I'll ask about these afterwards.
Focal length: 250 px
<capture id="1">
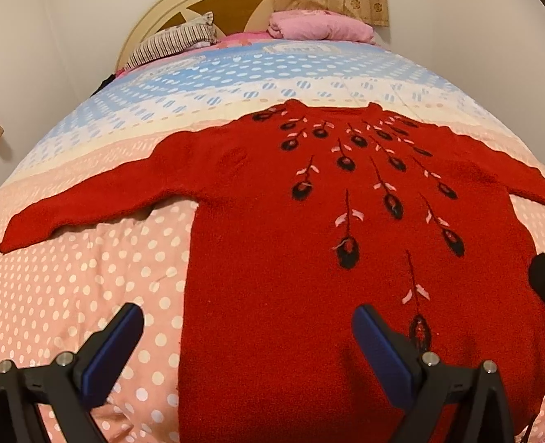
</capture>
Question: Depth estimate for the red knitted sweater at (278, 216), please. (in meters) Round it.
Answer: 0.21 metres.

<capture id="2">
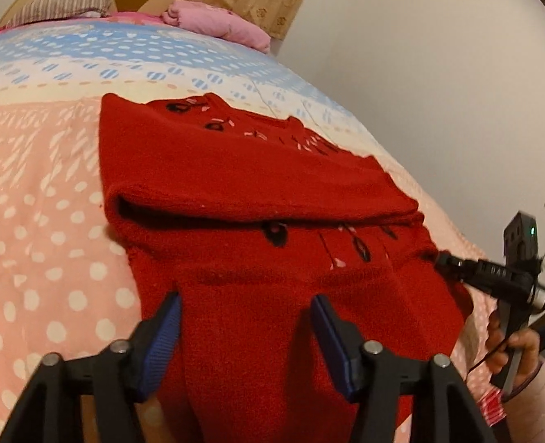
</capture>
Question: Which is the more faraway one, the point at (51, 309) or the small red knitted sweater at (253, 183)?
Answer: The small red knitted sweater at (253, 183).

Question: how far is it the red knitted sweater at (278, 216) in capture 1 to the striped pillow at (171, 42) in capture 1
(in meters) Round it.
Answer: 1.59 metres.

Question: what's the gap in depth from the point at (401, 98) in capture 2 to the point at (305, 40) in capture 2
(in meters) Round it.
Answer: 0.29 metres.

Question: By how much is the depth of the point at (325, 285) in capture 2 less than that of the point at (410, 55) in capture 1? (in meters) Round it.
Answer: 1.31 metres.

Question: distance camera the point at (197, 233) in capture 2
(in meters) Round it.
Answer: 0.14 metres.

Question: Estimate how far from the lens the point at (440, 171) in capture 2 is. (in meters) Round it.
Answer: 1.24 metres.

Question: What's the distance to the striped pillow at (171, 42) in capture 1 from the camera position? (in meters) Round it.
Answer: 1.17 metres.

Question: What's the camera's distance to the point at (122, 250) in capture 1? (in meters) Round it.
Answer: 0.21 metres.

